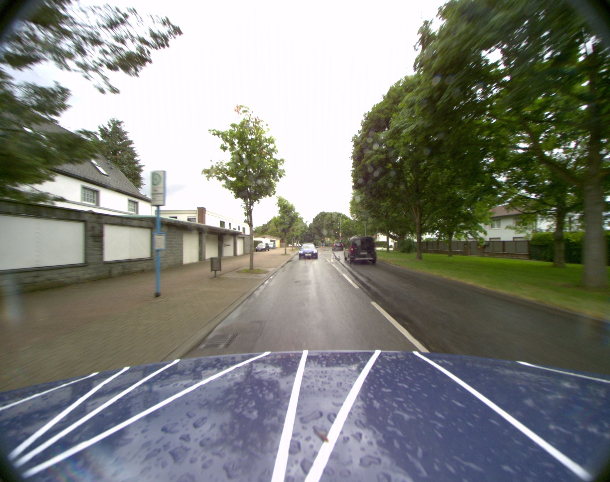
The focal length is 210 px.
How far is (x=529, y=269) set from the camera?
1141 cm

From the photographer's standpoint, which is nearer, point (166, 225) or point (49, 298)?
point (49, 298)

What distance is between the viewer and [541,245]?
19129 mm

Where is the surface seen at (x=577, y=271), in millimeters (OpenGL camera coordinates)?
(13854, -1458, -10920)

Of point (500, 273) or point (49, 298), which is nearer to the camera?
point (49, 298)

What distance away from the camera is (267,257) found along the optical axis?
21.8m

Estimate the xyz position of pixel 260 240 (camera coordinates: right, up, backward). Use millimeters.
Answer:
(-9023, 612, -42100)

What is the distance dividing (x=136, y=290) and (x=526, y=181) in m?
16.3

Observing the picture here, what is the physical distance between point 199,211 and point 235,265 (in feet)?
71.9

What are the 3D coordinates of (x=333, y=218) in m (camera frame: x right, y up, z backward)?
(8.18, 7.52, -65.31)

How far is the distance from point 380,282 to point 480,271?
6.49 metres

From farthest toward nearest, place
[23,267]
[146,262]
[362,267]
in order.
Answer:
1. [362,267]
2. [146,262]
3. [23,267]

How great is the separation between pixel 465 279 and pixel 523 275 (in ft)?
12.1

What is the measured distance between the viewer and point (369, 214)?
26.6 m

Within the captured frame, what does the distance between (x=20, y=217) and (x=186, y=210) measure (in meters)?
29.7

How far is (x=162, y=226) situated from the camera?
1087 cm

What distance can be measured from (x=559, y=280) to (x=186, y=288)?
45.0 ft

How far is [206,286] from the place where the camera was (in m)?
7.81

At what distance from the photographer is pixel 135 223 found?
9138 millimetres

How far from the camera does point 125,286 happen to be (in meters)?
7.37

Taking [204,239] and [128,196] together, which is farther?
[128,196]

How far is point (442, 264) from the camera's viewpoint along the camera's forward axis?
534 inches

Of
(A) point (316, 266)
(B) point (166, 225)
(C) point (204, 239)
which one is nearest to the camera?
(B) point (166, 225)
